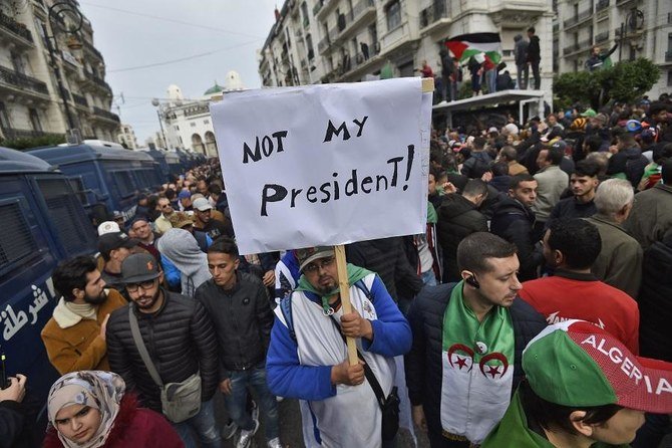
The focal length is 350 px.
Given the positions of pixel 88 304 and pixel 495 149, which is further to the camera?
pixel 495 149

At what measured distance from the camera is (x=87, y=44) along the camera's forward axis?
33312mm

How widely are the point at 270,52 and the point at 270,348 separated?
6826 centimetres

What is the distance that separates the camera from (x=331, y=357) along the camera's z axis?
1.79 meters

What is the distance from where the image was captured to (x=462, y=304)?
5.84 feet

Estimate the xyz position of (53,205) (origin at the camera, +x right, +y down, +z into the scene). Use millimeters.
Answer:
(-3339, -219, 4164)

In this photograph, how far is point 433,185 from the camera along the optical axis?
412 centimetres

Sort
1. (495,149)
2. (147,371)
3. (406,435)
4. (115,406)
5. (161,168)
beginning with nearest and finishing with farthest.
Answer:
1. (115,406)
2. (147,371)
3. (406,435)
4. (495,149)
5. (161,168)

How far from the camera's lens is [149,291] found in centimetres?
224

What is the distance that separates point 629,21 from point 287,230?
4507cm

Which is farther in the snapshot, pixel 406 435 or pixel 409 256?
pixel 409 256

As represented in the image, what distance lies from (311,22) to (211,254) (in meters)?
42.4

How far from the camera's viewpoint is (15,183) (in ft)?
11.2

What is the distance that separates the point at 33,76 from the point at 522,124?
29751mm

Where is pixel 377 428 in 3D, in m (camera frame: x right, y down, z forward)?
(0.22, 1.09, 1.89)

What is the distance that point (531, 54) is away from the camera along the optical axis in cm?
1520

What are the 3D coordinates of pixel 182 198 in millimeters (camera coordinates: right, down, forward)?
(-3245, -539, 7422)

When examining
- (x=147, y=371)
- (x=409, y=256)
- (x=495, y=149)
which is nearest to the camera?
(x=147, y=371)

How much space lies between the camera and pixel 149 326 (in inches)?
90.3

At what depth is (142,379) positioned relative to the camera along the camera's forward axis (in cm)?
241

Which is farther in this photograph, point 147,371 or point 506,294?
point 147,371

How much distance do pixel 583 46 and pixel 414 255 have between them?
46.6m

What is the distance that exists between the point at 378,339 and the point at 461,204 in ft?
6.76
